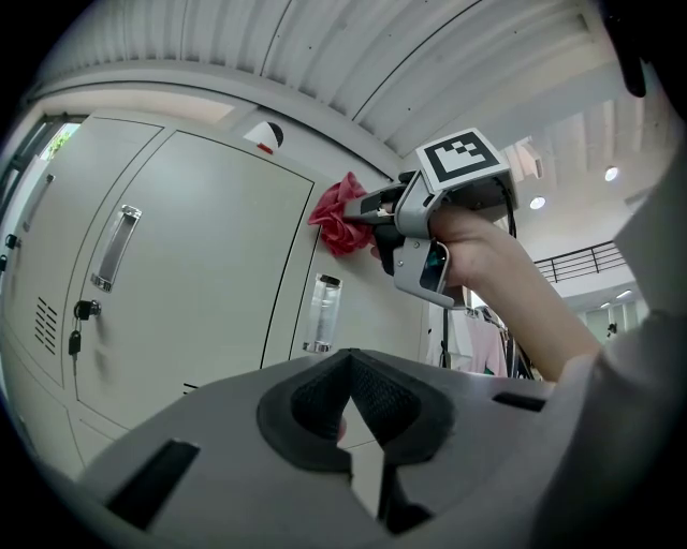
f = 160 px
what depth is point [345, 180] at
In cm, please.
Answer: Point [345, 180] sits about 21.9 cm away.
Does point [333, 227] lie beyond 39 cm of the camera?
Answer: No
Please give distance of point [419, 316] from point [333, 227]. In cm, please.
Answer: Roughly 25.9 cm.
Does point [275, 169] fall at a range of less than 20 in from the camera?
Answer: Yes
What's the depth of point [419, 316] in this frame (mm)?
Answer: 325 mm.
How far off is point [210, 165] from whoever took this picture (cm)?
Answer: It's about 16.4 cm away.
